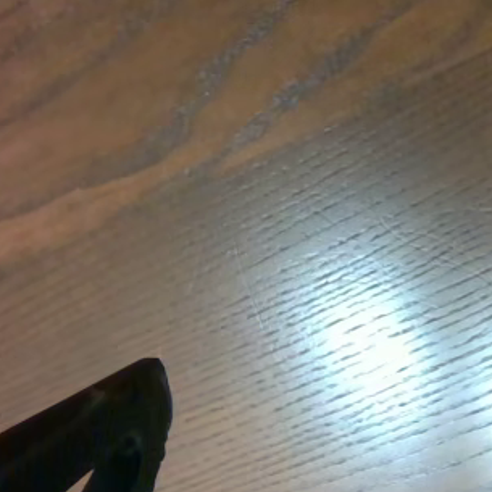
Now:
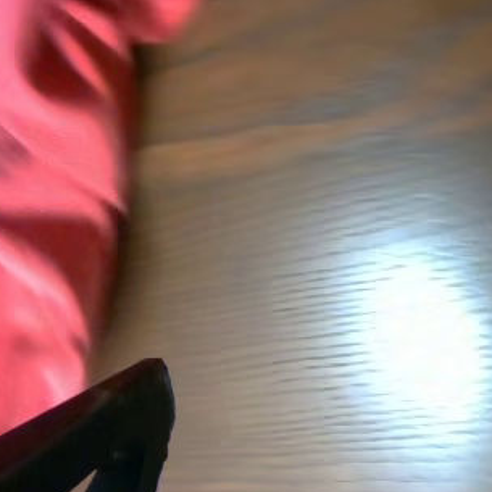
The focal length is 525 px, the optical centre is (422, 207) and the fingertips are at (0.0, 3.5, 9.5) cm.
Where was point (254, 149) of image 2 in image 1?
[65, 218]
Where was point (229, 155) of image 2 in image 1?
[42, 229]
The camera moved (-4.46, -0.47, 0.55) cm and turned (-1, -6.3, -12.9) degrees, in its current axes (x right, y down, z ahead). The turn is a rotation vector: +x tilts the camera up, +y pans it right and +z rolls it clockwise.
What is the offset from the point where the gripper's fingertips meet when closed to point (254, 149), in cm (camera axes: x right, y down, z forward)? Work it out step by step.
In image 1: (65, 218)
Lens distortion: small
Corrected for the turn = (65, 218) rotated by (1, 6.3, 12.9) degrees = (150, 140)
Shift in x = 150 - 254 = -104 px
Pixels from centre = 150 - 422 = -272 px
Depth = (focal length * move right - pixels from centre * move ahead) / shift = (525 * (-4.46) - (-272) * 0.55) / (-104) = (-2341.5 - (-149.6)) / (-104) = -2191.9 / (-104) = 21.1 cm
Right of the camera = (x - centre x) * depth / focal length = (254 - 422) * 21.1 / 525 = -6.8 cm
Down from the camera = (y - centre y) * depth / focal length = (149 - 207) * 21.1 / 525 = -2.3 cm
Offset = (right, down, depth) - fingertips = (-6.8, -2.3, 21.1) - (0.0, 3.5, 9.5) = (-6.8, -5.8, 11.6) cm
Would closing now pinch that exact spot? no
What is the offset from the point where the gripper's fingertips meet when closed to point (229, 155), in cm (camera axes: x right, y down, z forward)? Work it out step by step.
In image 1: (42, 229)
Lens distortion: small
Corrected for the turn = (42, 229) rotated by (1, 6.3, 12.9) degrees = (128, 145)
Shift in x = 128 - 229 = -101 px
Pixels from centre = 128 - 422 = -294 px
Depth = (focal length * move right - pixels from centre * move ahead) / shift = (525 * (-4.46) - (-294) * 0.55) / (-101) = (-2341.5 - (-161.7)) / (-101) = -2179.8 / (-101) = 21.6 cm
Right of the camera = (x - centre x) * depth / focal length = (229 - 422) * 21.6 / 525 = -7.9 cm
Down from the camera = (y - centre y) * depth / focal length = (155 - 207) * 21.6 / 525 = -2.1 cm
Offset = (right, down, depth) - fingertips = (-7.9, -2.1, 21.6) - (0.0, 3.5, 9.5) = (-7.9, -5.6, 12.1) cm
Would closing now pinch that exact spot? no
